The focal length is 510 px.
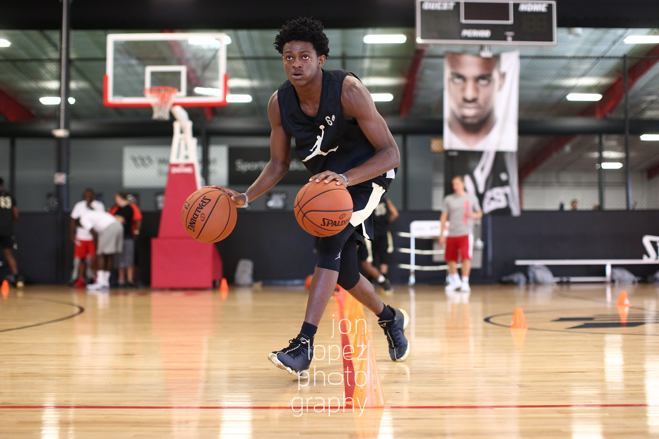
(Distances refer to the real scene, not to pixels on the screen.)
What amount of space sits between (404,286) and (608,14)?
5.65 metres

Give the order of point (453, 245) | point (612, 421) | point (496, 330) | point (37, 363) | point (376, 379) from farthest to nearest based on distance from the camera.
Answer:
point (453, 245) > point (496, 330) > point (37, 363) > point (376, 379) > point (612, 421)

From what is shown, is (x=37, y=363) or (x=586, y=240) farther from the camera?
(x=586, y=240)

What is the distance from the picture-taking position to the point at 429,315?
4.61m

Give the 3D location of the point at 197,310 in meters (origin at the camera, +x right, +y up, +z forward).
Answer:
(-1.30, -0.90, 5.07)

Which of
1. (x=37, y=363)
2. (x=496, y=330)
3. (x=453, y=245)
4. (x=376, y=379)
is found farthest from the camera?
(x=453, y=245)

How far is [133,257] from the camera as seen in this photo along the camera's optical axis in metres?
8.33

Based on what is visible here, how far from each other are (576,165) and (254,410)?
1865 cm

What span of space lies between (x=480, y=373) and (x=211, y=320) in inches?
104

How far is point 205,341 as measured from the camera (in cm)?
324

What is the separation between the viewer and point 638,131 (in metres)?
13.1

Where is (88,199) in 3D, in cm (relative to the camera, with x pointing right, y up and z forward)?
(-366, 31, 779)

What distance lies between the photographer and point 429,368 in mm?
2426

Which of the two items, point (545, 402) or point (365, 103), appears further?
point (365, 103)

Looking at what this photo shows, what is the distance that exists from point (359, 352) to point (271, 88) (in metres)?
13.2

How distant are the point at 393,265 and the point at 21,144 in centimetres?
1393

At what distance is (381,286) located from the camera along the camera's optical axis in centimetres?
779

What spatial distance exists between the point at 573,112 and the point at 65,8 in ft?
47.3

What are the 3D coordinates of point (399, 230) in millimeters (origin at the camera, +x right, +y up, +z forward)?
(1223, -196, 8969)

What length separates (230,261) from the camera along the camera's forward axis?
8.98 m

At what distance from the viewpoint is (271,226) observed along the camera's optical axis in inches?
355

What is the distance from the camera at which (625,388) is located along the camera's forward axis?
80.0 inches

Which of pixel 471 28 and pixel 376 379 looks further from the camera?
pixel 471 28
